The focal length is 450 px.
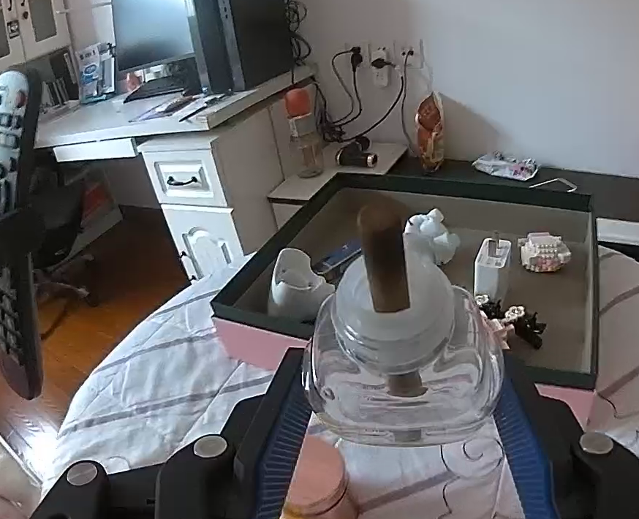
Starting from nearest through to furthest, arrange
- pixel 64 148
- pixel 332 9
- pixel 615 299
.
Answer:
pixel 615 299
pixel 332 9
pixel 64 148

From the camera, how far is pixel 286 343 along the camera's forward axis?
1.048 feet

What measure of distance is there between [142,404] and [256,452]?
0.306m

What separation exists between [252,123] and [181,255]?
18.88 inches

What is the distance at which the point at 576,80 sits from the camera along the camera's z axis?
1038 millimetres

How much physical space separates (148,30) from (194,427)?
5.230 feet

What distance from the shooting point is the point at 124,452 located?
11.82 inches

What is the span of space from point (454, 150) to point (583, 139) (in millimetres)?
410

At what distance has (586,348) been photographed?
0.260 m

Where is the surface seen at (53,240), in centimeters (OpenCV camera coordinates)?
(-109.6, -6.6, 160.8)

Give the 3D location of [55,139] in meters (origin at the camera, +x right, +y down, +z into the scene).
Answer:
(-1.001, -0.423, 1.434)

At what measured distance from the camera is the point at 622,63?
37.04 inches

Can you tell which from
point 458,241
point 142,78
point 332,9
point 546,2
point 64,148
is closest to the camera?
point 458,241

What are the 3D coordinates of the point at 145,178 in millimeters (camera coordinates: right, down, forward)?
(-913, -405, 2200)

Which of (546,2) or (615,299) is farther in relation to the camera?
(546,2)

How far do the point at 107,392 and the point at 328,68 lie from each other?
4.193ft

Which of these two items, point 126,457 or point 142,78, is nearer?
point 126,457

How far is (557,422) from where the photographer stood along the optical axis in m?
0.077

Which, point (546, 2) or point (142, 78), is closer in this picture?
point (546, 2)

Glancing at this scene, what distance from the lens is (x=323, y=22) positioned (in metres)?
1.306

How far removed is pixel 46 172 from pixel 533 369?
2241 mm

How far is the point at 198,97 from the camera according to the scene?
1256 millimetres

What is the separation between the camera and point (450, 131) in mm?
1314
